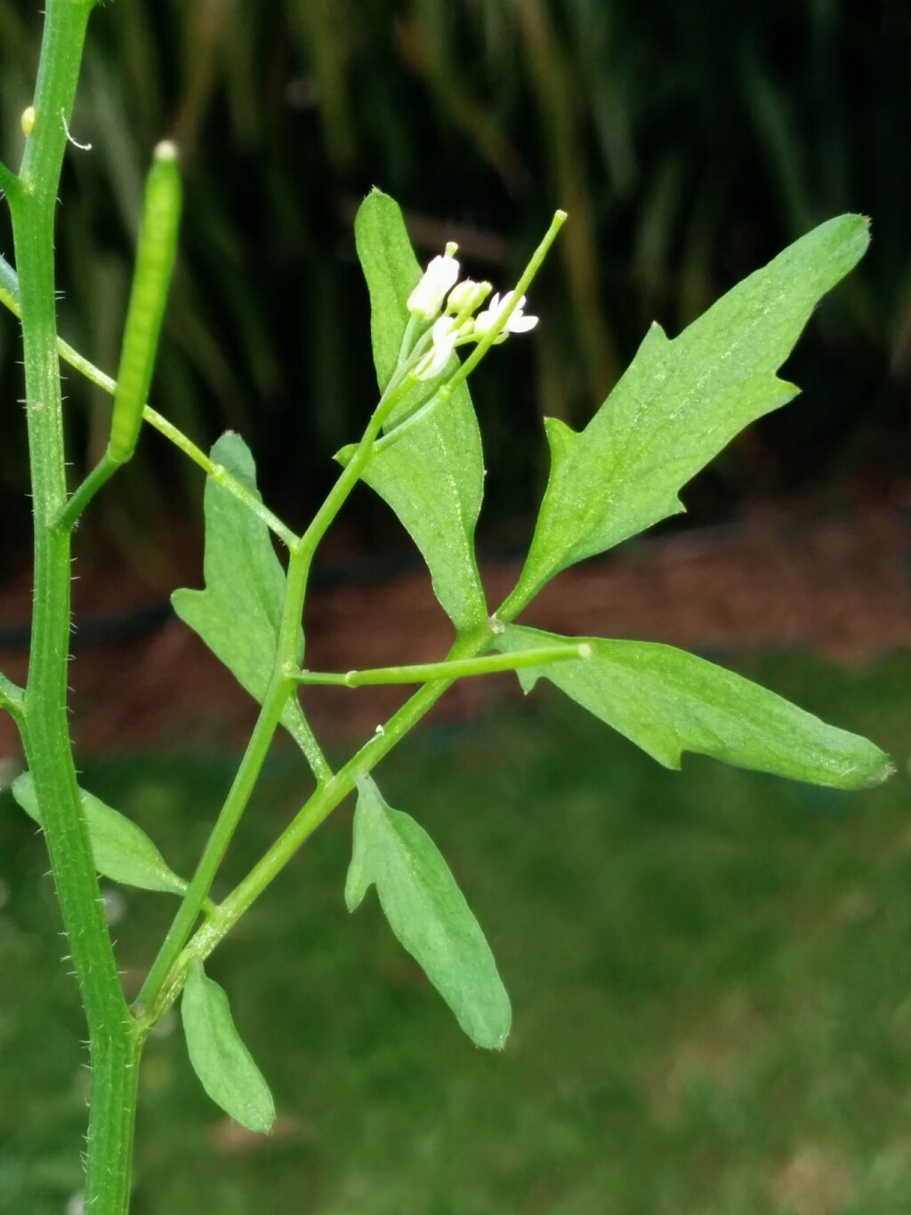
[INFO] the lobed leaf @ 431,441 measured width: 0.7 cm
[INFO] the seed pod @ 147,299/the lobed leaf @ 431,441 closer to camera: the seed pod
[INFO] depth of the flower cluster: 9.1 cm
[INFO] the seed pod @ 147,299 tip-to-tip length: 1.1 cm
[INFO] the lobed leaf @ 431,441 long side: 2.1 cm
